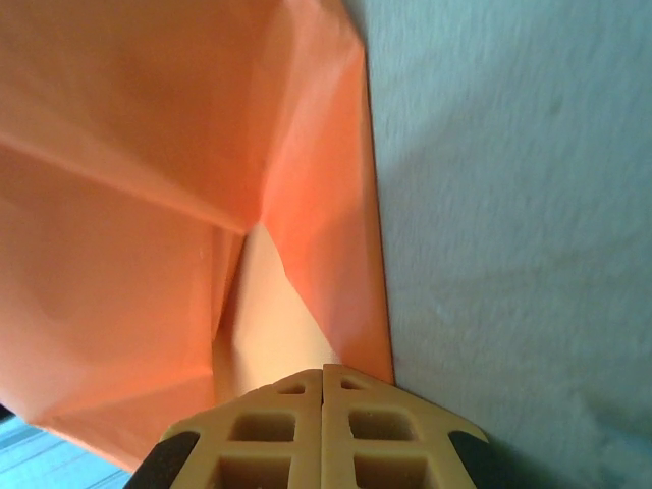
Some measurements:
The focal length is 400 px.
[INFO] point (416, 378) distance from viewpoint: 7.3 centimetres.
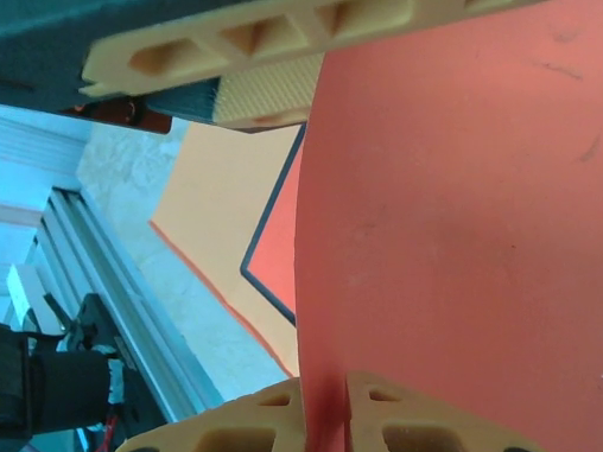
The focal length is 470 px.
[INFO] the sheet at (328, 403) distance from viewpoint: 7.9 centimetres.
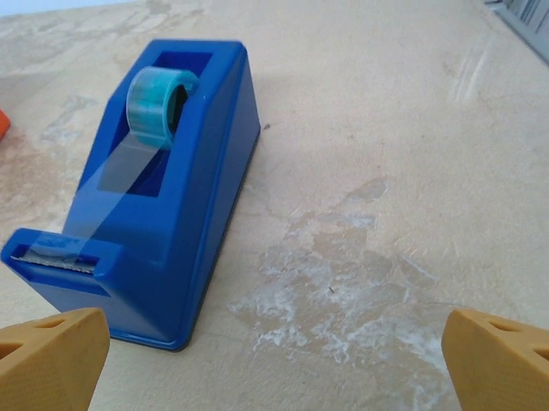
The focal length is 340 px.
[INFO] the tape dispenser at (171, 188) distance from viewpoint: 14.1 centimetres.
